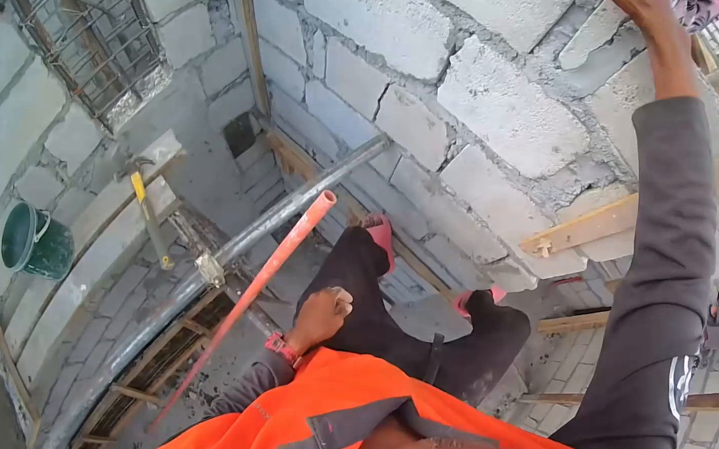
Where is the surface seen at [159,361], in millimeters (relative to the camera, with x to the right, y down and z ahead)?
(-1587, 1001, 1891)

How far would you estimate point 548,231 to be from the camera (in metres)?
0.58

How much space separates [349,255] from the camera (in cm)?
78.7

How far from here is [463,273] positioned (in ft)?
3.69

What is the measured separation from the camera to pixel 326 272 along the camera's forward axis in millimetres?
764

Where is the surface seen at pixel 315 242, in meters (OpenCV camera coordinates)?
(-0.357, 0.139, 2.514)

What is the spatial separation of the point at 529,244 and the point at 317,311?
494 millimetres

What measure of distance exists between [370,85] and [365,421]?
70.4 cm

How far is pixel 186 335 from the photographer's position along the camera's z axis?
2006 millimetres

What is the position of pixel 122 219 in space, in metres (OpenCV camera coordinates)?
(-0.630, -0.031, 0.652)

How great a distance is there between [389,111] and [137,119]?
0.80 meters

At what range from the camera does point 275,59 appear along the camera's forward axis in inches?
37.31

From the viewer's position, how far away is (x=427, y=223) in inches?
39.78

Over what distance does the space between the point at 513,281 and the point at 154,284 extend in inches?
79.05

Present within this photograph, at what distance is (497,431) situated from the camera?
0.718ft

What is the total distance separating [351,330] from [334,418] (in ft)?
1.60

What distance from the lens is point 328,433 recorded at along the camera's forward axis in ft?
0.56
